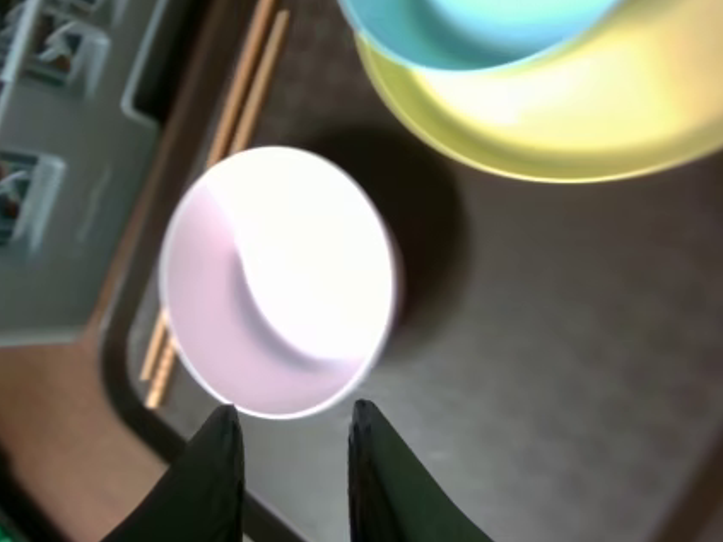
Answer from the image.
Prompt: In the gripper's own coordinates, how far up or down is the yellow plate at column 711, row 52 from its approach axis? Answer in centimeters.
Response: up: 5.3cm

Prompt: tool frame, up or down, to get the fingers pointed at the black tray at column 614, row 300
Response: down

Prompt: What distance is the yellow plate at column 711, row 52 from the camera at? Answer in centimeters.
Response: 19.9cm

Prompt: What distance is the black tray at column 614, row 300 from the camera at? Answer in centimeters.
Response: 21.8cm

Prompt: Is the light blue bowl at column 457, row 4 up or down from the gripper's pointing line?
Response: up

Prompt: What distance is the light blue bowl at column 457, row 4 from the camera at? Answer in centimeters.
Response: 24.5cm

